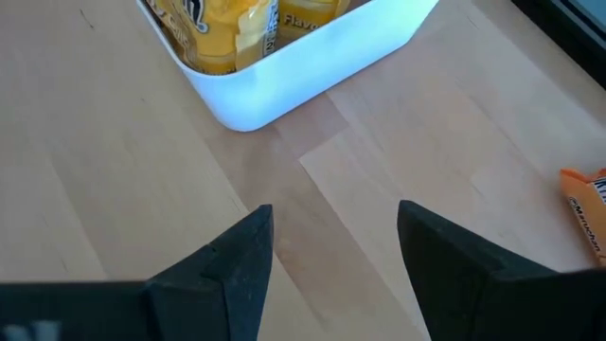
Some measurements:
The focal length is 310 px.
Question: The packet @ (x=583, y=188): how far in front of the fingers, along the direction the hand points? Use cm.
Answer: approx. 8.6 centimetres

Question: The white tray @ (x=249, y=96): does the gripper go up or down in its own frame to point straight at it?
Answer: up

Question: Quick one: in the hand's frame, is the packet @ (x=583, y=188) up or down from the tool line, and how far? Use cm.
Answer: down: 2.4 centimetres

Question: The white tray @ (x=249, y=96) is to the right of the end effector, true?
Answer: no

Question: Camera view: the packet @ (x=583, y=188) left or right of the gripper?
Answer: right

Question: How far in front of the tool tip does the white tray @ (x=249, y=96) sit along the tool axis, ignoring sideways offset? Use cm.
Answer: approx. 7.4 centimetres

